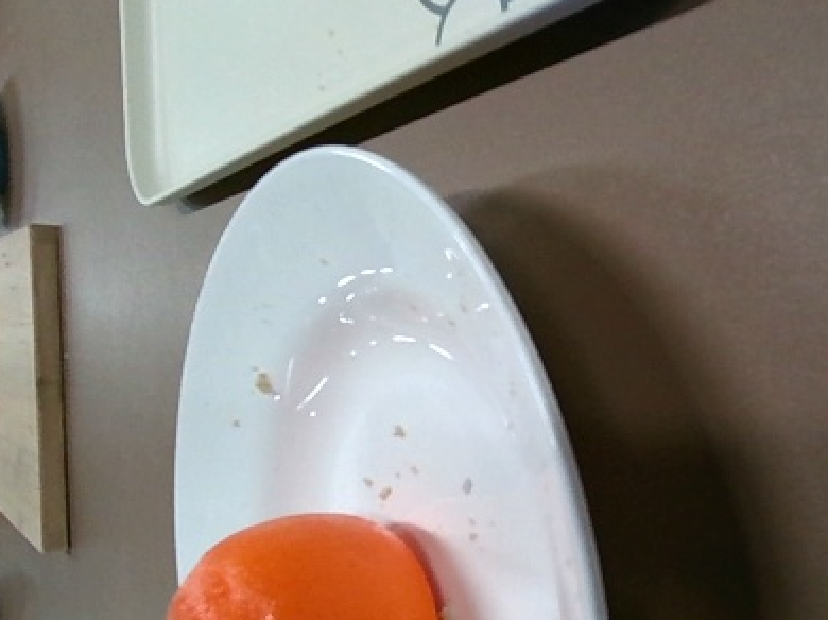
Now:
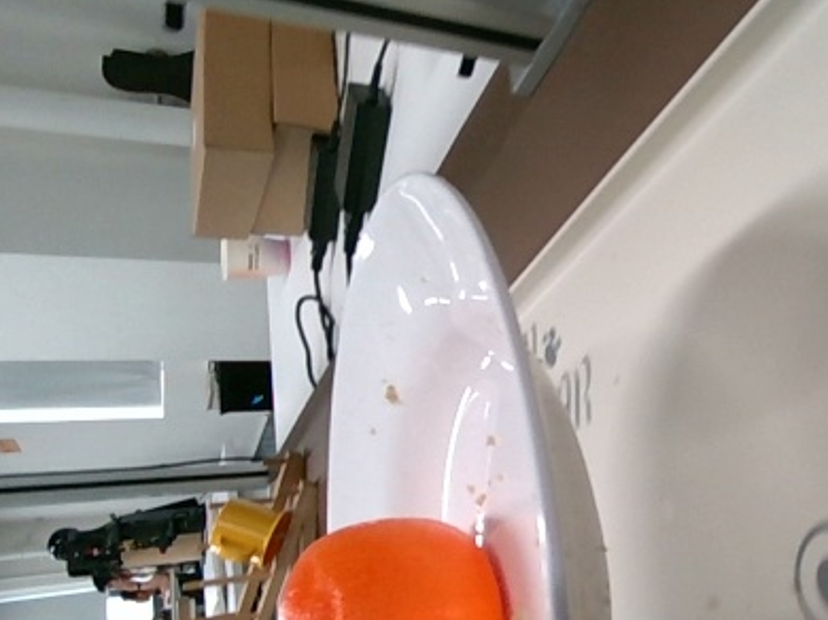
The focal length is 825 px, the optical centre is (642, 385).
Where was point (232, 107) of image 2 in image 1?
out of view
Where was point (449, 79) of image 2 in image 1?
out of view
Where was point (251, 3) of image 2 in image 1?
out of view
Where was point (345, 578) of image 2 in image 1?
moved
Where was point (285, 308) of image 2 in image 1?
out of view
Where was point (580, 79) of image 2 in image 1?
out of view
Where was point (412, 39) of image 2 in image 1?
out of view
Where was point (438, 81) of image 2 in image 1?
out of view
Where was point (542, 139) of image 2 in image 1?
out of view
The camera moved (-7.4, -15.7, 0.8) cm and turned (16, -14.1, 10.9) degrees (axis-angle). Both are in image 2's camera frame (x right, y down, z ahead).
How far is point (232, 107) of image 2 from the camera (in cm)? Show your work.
Same point in image 1: out of view, so can't triangulate
Depth by eye ~ 82.9 cm
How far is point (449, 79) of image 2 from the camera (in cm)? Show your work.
Same point in image 1: out of view, so can't triangulate
Depth by eye ~ 55.5 cm
